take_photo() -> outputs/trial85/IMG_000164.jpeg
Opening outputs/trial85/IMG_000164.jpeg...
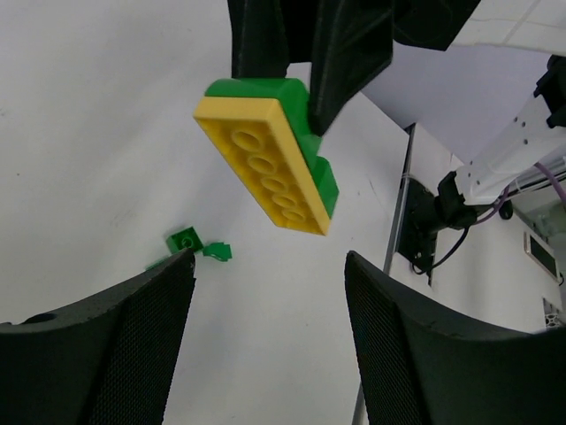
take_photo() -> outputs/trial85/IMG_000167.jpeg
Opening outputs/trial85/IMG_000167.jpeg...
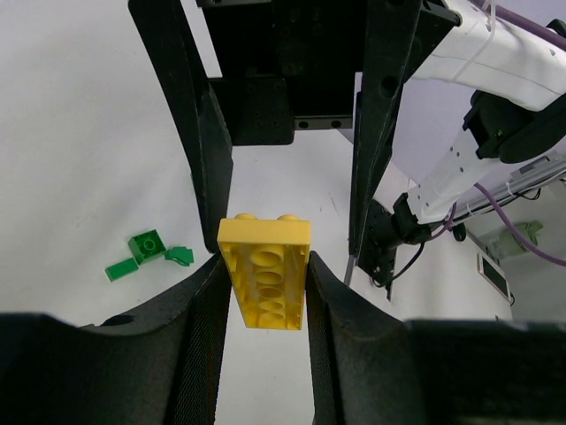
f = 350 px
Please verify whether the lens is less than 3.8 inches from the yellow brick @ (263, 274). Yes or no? No.
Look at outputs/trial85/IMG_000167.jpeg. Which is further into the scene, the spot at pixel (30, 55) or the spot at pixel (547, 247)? Probably the spot at pixel (547, 247).
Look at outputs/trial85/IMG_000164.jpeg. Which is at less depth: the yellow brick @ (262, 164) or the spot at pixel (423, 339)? The spot at pixel (423, 339) is closer.
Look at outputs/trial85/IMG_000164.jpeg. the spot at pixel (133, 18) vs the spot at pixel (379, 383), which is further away The spot at pixel (133, 18) is more distant.
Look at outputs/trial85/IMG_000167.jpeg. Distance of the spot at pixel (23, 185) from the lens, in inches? It's roughly 14.9 inches from the lens.
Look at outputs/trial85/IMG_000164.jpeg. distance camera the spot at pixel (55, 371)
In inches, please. Somewhere near 2.4 inches.
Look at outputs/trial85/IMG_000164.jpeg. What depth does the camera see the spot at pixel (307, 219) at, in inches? Somewhere near 7.0 inches.
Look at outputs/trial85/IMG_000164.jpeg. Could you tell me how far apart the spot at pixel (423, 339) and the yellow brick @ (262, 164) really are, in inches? Close to 3.8 inches.
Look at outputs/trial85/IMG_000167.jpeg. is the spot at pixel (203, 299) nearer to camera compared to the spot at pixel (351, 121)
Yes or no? Yes.
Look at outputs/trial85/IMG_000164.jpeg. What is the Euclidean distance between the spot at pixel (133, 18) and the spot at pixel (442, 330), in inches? Close to 24.0 inches.
